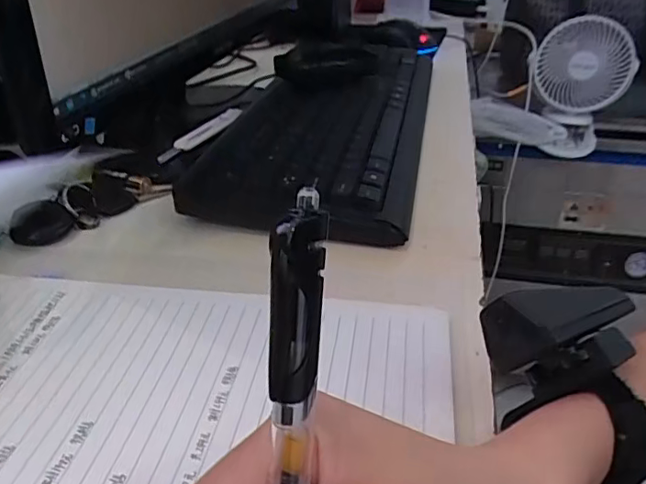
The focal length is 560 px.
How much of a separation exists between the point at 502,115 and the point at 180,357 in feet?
1.80

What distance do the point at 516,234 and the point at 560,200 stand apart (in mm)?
109

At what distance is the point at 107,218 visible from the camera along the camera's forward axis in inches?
15.81

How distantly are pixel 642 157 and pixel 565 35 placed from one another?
11.27 inches

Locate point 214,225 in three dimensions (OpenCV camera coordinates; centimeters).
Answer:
(-7.6, -1.1, 39.2)

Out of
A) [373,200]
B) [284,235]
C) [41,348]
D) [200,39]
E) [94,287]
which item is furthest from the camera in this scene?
[200,39]

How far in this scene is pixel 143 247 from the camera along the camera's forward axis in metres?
0.38

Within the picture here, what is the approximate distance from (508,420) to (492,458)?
0.07 meters

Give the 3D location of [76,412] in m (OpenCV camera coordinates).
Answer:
(-0.110, 0.076, 0.251)

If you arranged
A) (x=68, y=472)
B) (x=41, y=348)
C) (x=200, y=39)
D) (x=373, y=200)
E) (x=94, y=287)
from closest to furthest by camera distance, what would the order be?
(x=68, y=472)
(x=41, y=348)
(x=94, y=287)
(x=373, y=200)
(x=200, y=39)

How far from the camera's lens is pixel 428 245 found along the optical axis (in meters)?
0.38

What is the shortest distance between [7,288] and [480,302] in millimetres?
279

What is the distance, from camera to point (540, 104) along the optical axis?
904 millimetres

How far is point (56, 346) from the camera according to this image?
286 millimetres

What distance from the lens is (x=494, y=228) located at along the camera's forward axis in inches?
42.88

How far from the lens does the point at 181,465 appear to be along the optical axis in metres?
0.23

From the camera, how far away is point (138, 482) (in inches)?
8.75

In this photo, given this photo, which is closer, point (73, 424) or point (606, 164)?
point (73, 424)

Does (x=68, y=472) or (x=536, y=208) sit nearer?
(x=68, y=472)

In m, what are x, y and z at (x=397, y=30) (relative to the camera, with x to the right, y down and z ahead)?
(0.098, -0.277, 0.735)

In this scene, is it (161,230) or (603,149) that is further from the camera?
(603,149)

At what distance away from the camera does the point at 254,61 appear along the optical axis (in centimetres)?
73.4

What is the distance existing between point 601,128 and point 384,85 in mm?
524
